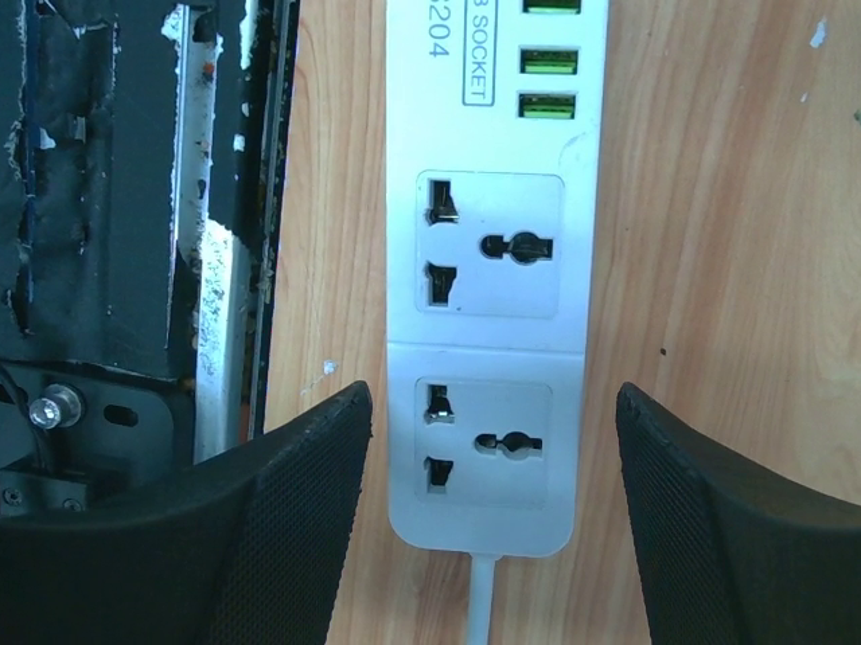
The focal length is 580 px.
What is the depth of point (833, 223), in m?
0.16
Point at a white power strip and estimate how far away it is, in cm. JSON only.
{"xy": [494, 61], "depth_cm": 12.7}
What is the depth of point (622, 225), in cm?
16.2
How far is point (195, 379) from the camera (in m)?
0.18
